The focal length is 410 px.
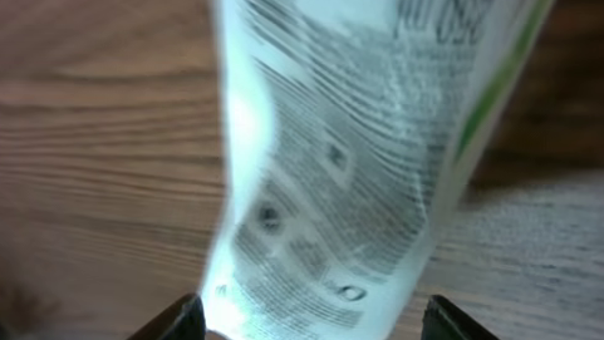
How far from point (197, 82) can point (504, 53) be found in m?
0.09

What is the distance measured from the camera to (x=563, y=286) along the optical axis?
10.6 centimetres

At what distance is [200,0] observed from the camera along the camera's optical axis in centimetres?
11.0

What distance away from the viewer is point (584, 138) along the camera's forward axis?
85 mm

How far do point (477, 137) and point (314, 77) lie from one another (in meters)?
0.04

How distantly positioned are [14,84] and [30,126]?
0.02 metres

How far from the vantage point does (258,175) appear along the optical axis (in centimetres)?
12.6

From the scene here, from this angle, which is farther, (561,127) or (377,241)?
(377,241)

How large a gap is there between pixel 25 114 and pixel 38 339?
325mm

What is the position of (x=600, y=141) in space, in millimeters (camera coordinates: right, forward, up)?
(63, 84, 6)

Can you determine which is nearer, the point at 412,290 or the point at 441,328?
the point at 441,328

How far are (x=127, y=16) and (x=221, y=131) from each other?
0.04 m

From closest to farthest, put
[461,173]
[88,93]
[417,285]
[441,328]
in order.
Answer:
[441,328] < [461,173] < [417,285] < [88,93]

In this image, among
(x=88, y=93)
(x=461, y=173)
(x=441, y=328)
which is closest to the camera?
(x=441, y=328)

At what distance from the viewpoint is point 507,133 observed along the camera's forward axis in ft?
0.30

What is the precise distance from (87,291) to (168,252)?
0.12m

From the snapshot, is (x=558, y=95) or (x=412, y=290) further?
(x=412, y=290)

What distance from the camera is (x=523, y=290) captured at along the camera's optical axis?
11.3cm

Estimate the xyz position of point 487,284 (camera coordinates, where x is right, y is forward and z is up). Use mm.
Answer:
(54, 117, -33)

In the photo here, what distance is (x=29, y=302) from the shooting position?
34.7cm

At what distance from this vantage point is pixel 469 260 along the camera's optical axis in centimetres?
11.6

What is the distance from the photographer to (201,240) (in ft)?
0.57

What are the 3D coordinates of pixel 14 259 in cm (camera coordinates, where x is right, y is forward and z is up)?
(-21.1, 30.1, -6.5)
